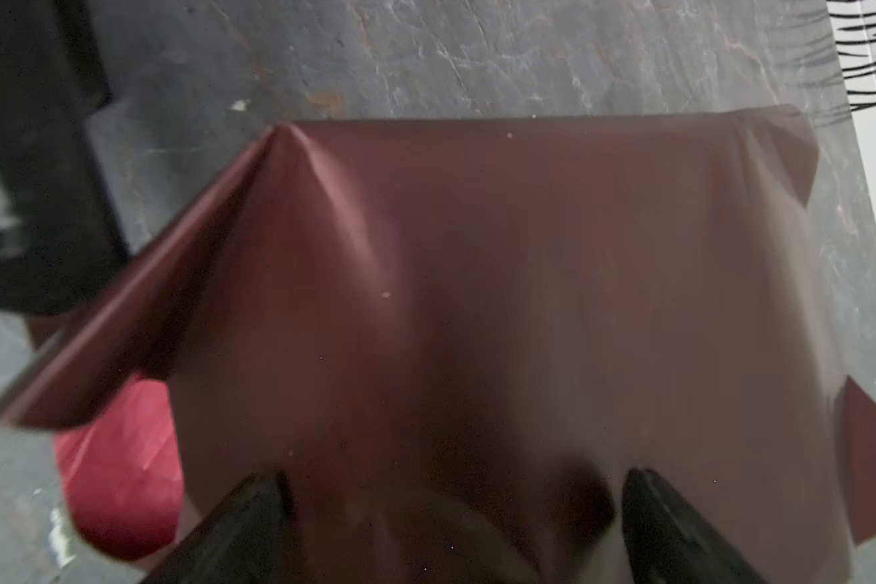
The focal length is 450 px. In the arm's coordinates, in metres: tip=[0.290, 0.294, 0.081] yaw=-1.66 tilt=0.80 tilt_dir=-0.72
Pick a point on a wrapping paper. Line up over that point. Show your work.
Wrapping paper: at (444, 317)
Spot straight below the gripper: (454, 493)
Error right in the picture ≈ -0.011 m
Error up in the picture ≈ 0.035 m
Picture right, in the arm's axes = (cos(yaw), sin(yaw)) = (cos(-1.66), sin(-1.66)) = (-0.089, -0.996)
Picture up, in the arm's axes = (-sin(yaw), cos(yaw)) = (0.996, -0.089)
Move = error right × picture right + error up × picture up = -0.011 × (-0.089, -0.996) + 0.035 × (0.996, -0.089) = (0.036, 0.008) m
Target = tip + move = (0.290, 0.294) + (0.036, 0.008) = (0.326, 0.302) m
Length of the move = √(0.036² + 0.008²) = 0.037 m
Lined up to begin with (within 0.02 m)? 0.037 ≥ 0.02, so no
